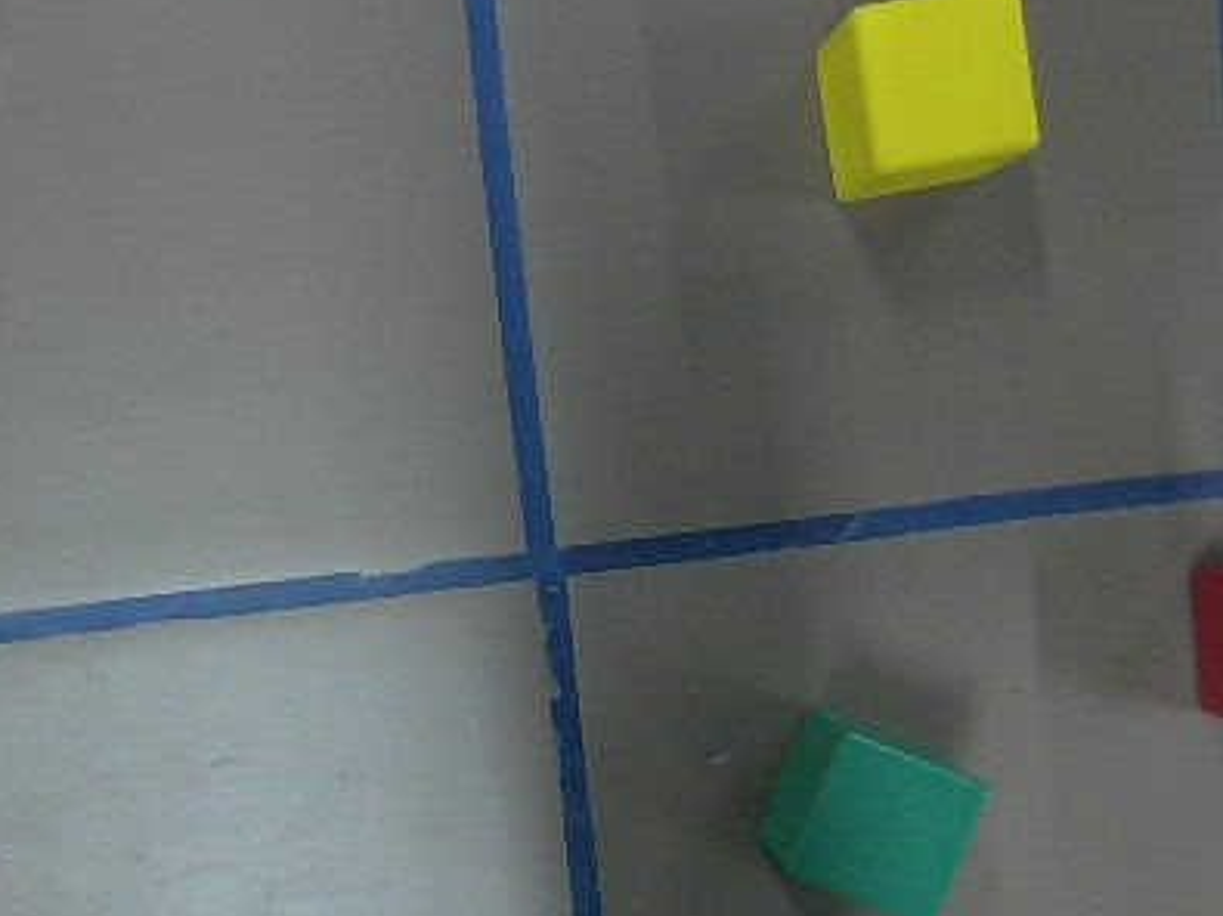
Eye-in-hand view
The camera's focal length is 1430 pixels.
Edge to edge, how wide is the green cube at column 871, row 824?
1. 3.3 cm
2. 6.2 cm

2

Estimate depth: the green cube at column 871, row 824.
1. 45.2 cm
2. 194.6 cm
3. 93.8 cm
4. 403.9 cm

1

